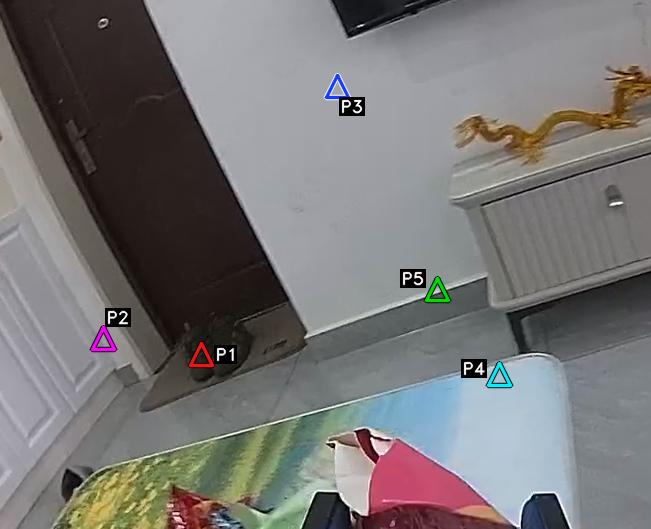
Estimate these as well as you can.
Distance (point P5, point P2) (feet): 5
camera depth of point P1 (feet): 7
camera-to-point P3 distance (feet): 5
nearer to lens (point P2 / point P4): point P4
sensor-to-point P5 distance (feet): 6
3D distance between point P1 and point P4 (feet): 6
